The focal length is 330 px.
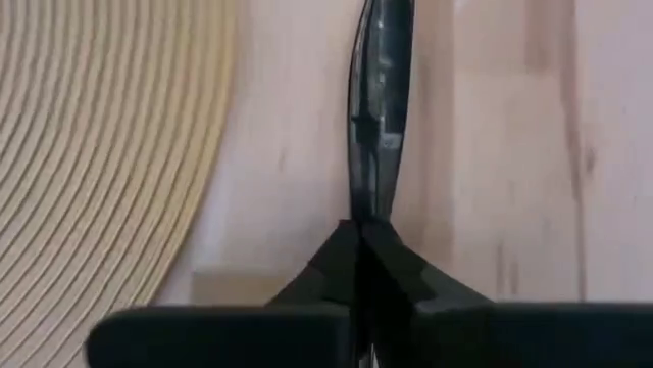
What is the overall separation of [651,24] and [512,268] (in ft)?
0.29

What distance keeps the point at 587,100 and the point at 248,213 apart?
0.11 m

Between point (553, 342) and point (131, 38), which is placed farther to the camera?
point (131, 38)

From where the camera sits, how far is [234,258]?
0.10 m

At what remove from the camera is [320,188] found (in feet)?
0.34

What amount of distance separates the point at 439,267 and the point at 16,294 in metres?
0.13

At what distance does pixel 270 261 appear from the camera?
10.2 centimetres

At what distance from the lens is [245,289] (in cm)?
10.1

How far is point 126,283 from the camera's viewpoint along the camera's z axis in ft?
0.33

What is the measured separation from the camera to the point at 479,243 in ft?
0.33

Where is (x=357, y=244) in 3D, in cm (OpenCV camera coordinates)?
(0.9, 1.6, 8.7)

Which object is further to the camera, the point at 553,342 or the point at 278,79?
the point at 278,79

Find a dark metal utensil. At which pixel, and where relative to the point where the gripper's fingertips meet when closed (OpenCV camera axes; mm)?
(377, 93), offset (5, -45, -13)

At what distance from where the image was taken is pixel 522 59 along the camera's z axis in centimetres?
10.5

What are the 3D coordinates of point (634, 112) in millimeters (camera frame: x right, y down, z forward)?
(97, -22, 102)

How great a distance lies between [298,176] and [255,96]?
2.8 cm

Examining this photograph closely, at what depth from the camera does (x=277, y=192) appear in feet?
0.34
